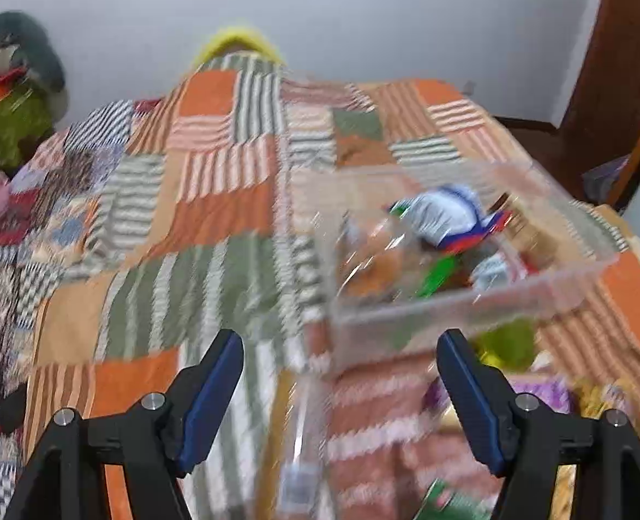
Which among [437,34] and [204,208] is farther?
[437,34]

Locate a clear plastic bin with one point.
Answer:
[549, 287]

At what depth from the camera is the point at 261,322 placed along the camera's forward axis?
28.1 cm

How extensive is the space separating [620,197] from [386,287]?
1.416 m

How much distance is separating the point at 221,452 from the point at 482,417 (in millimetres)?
202

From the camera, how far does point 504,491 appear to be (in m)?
0.047

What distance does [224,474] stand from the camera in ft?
0.638

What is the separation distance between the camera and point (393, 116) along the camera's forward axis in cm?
63.5

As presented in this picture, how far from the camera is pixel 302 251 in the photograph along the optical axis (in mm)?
337

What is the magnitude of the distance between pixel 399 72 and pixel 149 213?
4.917ft

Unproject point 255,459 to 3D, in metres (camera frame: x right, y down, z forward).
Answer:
(-0.048, 0.141, 0.205)

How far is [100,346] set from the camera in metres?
0.269

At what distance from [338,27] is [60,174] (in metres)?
1.264

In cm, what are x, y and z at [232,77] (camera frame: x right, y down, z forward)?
(-20.2, -40.5, 65.5)

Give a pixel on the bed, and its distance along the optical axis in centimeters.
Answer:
[167, 221], 45.8 centimeters

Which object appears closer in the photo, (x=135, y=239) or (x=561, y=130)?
(x=135, y=239)

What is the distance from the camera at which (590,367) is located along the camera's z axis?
20.9 centimetres

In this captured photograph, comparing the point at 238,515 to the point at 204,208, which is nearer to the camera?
the point at 238,515

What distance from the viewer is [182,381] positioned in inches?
3.30
